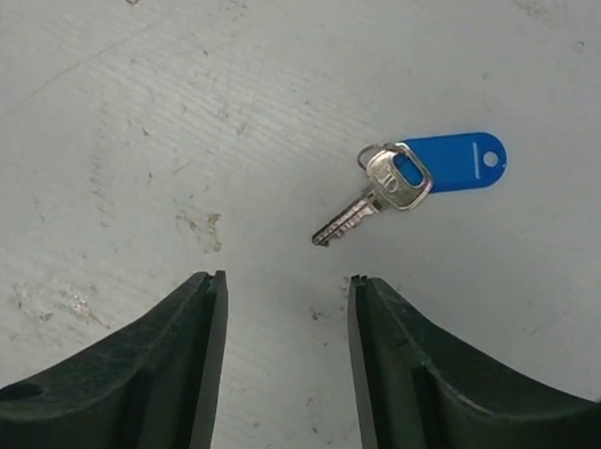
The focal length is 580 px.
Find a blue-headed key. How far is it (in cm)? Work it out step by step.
Pixel: (411, 167)
Opposite edges: (389, 143), (412, 206)
Size in the image = sqrt((412 - 389)**2 + (206 - 143)**2) = 67 px
Physical size ~ 2.7 cm
Distance from the camera = focal length * physical size / size in the image = 580 * 2.7 / 67 = 23.4 cm
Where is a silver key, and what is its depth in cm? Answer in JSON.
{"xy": [389, 194], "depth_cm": 22.8}
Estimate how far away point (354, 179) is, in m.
0.229
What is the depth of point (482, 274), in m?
0.232
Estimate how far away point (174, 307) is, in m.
0.113
